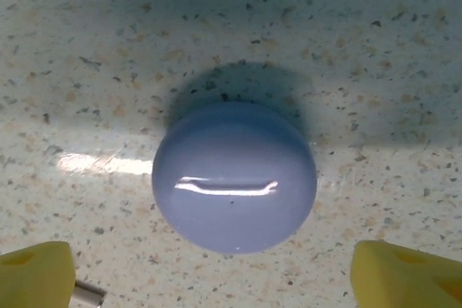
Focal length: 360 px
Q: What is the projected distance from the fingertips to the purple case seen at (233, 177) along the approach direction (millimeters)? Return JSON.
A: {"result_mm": 16}
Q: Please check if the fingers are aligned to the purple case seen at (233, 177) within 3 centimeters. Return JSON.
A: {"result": true}
